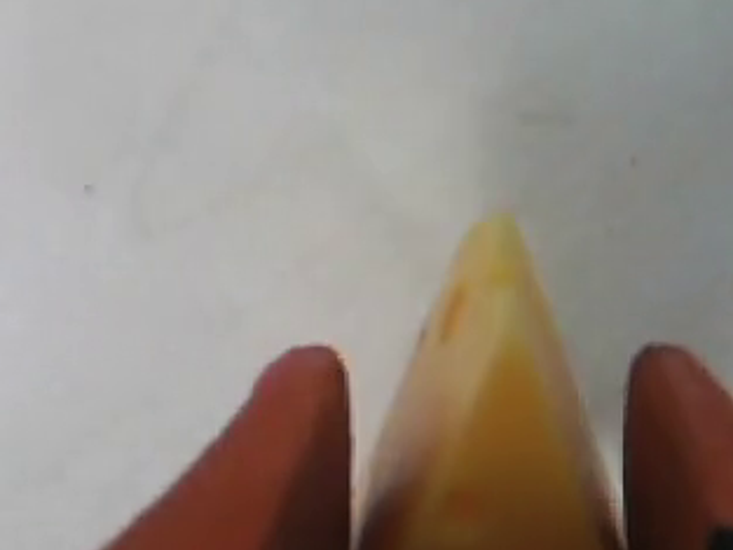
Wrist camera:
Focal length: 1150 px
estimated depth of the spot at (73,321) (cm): 15.8
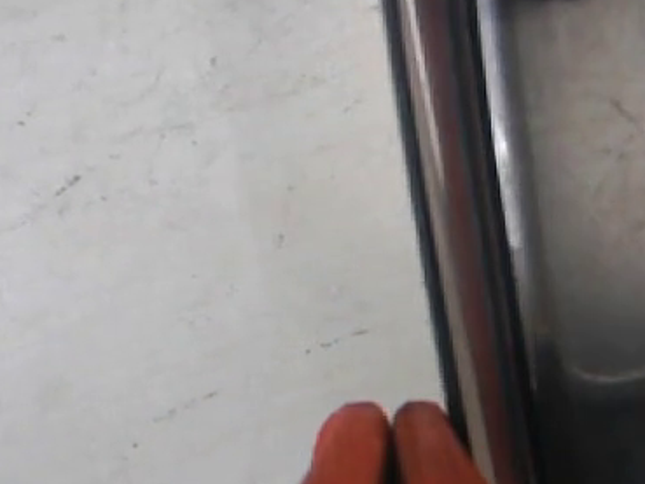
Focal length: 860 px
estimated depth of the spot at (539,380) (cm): 17.9
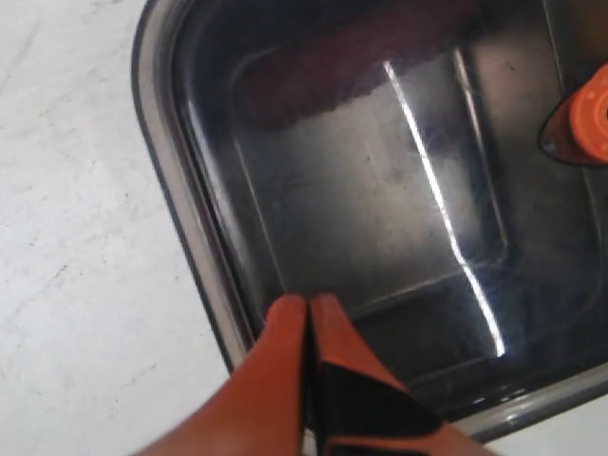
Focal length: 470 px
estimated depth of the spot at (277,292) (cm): 19.6
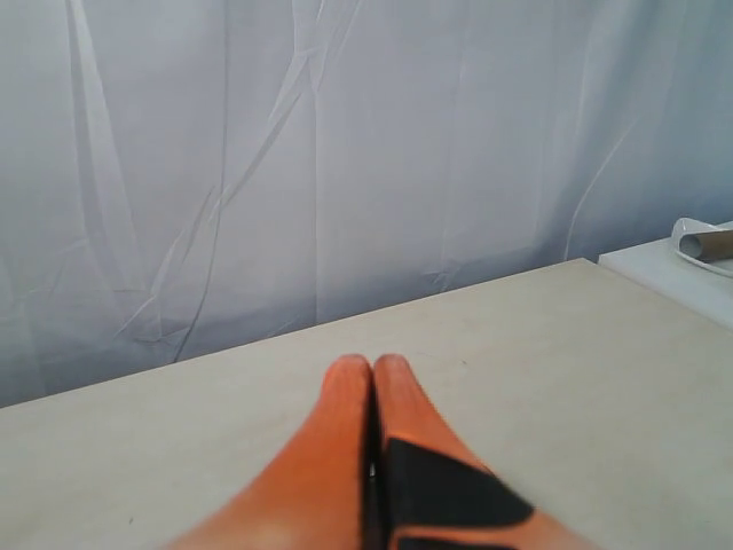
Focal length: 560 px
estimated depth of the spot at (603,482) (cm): 63.0
